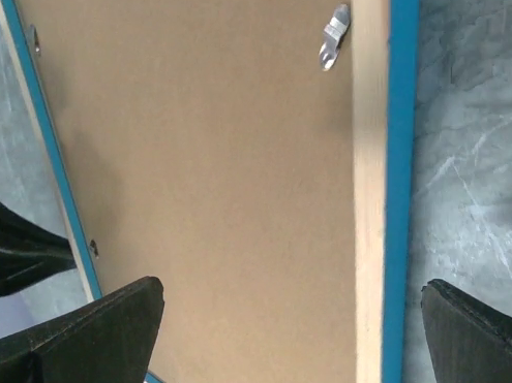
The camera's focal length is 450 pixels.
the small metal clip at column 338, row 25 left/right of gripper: right
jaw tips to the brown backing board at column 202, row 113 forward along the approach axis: 123 millimetres
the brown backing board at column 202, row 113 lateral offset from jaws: left by 53 millimetres
